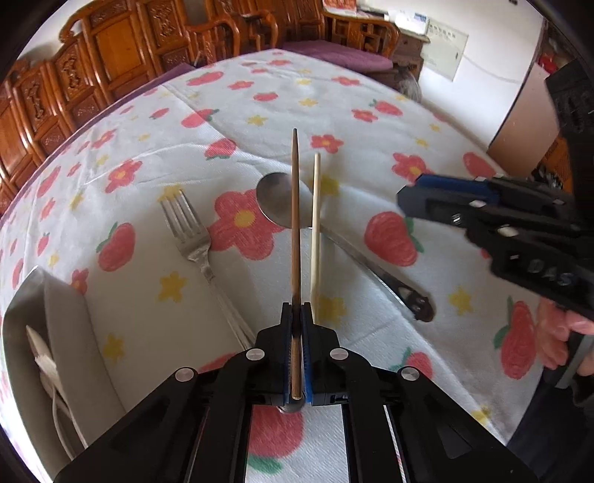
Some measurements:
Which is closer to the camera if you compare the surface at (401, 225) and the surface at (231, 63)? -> the surface at (401, 225)
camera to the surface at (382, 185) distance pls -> 0.193 m
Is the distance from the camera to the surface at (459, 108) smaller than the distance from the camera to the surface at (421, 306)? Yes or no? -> no
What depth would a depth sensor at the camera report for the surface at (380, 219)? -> 0.176 m
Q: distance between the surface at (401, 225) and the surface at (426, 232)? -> 0.025 m
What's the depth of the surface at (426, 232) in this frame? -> 0.172 m
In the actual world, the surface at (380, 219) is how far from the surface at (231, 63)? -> 0.505 m
